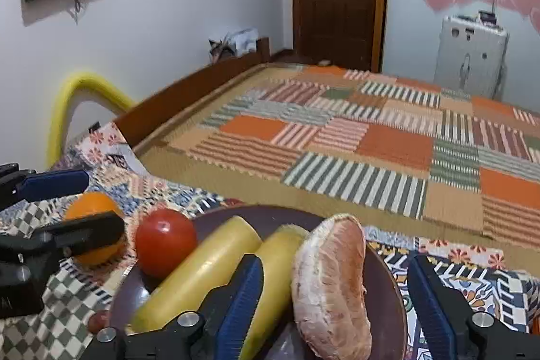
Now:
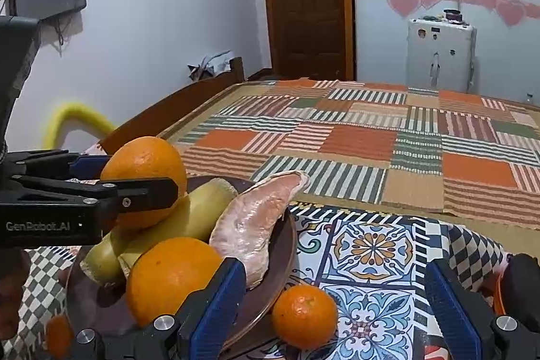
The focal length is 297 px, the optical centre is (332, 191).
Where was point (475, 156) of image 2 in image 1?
[510, 174]
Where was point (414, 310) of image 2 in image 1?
out of view
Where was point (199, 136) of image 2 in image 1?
[224, 121]
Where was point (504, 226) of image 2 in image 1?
[537, 253]
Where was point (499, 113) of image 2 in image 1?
[530, 127]
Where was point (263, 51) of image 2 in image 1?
[285, 30]
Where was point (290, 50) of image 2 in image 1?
[315, 31]
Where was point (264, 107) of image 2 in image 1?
[292, 94]
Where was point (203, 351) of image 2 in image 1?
on the gripper
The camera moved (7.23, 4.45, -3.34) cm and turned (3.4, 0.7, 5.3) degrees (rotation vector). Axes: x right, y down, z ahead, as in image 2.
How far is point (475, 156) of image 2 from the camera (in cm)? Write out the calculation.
Match in image 1: (510, 174)
Lens distortion: too large to triangulate
Depth by eye ≈ 68.9 cm
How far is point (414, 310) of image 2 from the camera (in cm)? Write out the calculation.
Match in image 1: out of view, so can't triangulate
Depth by eye ≈ 17.0 cm
